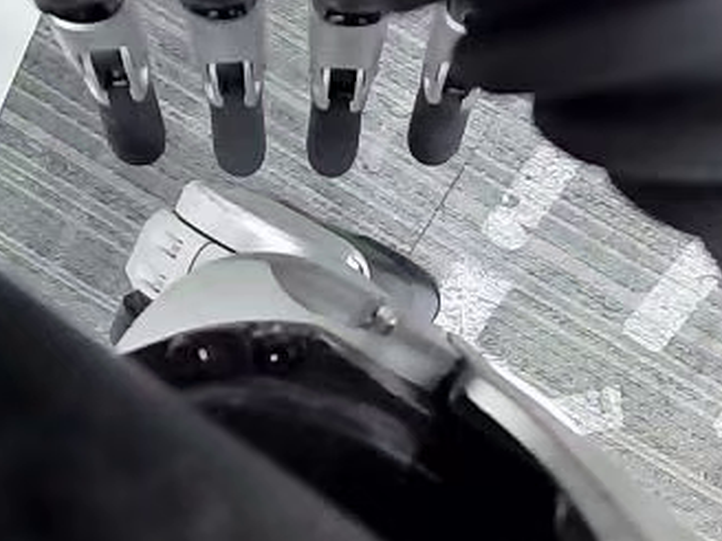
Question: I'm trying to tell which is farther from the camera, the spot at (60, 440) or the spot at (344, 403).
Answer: The spot at (344, 403)

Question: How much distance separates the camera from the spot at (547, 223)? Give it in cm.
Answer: 83.7cm

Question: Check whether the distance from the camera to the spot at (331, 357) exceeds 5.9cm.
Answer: Yes

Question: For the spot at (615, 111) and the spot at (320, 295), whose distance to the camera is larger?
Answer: The spot at (320, 295)

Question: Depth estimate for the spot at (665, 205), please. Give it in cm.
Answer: 7.5cm

